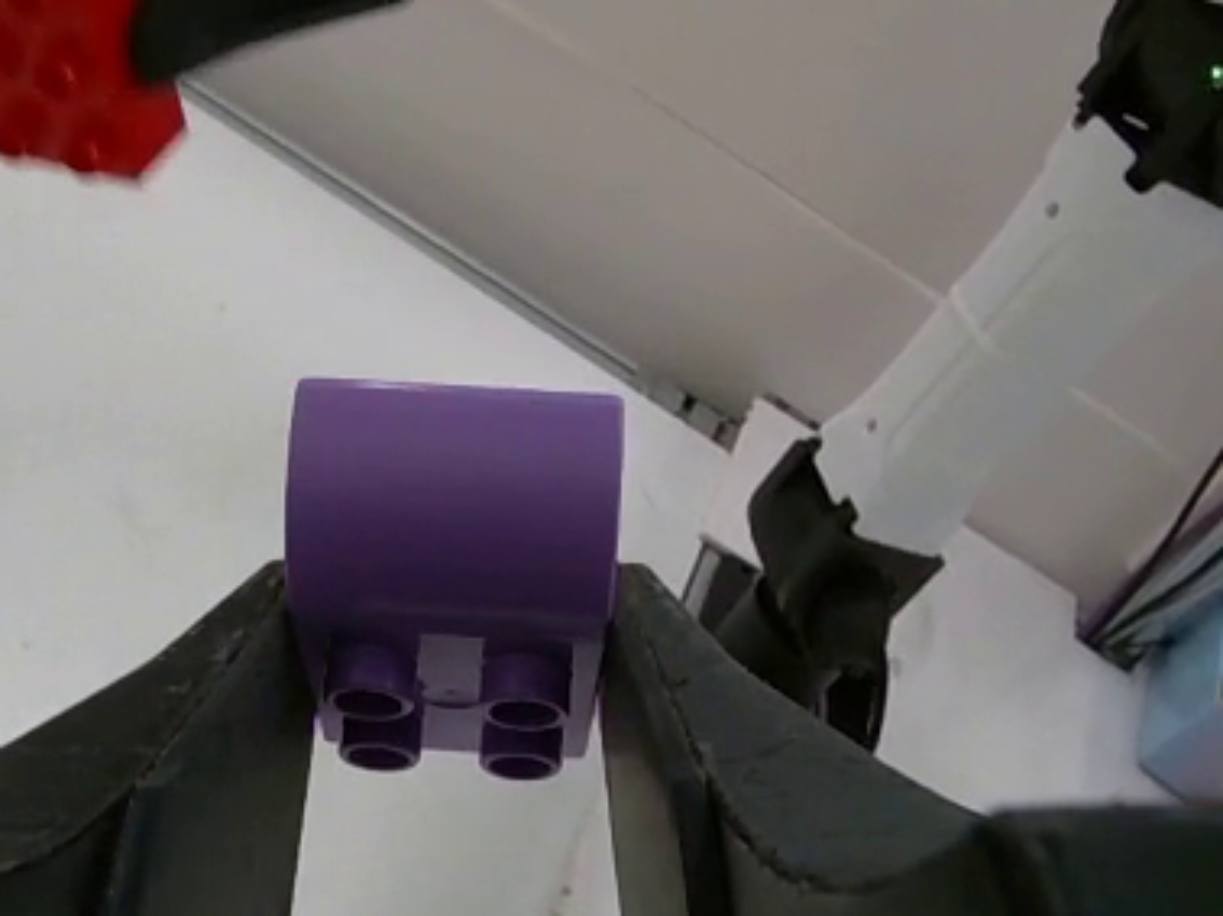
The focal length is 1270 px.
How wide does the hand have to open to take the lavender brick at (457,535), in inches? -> 1.2 in or so.
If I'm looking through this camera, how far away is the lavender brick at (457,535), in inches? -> It's 4.7 in away.
